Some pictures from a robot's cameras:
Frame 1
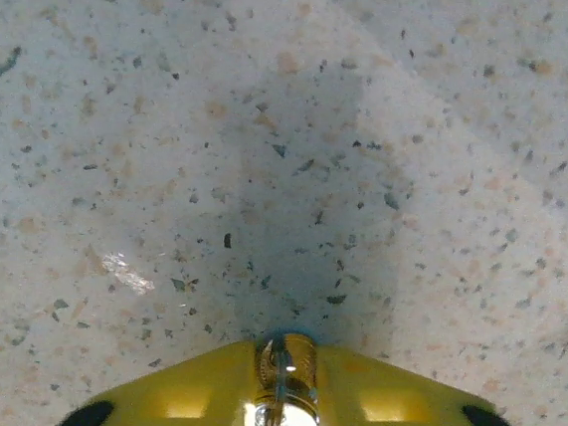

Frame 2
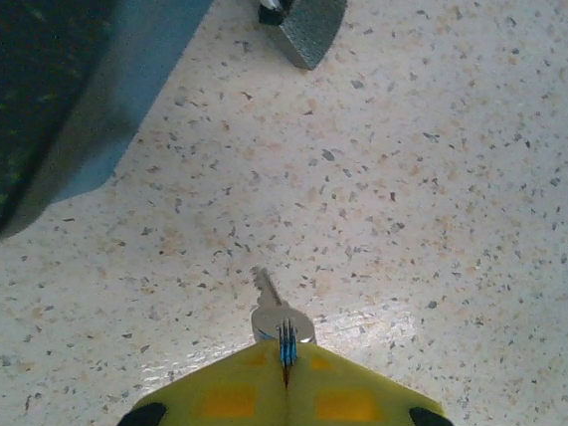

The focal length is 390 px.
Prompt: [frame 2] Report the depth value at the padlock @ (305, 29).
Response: 11.0cm

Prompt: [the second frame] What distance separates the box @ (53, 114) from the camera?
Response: 5.2cm

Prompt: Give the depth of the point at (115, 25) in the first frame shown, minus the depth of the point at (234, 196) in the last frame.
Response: -5.5cm

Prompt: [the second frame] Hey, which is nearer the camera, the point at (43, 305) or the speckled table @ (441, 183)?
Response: the point at (43, 305)

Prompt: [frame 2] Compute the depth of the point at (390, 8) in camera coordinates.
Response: 13.4cm

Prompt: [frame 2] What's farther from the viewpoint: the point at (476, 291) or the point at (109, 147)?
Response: the point at (476, 291)

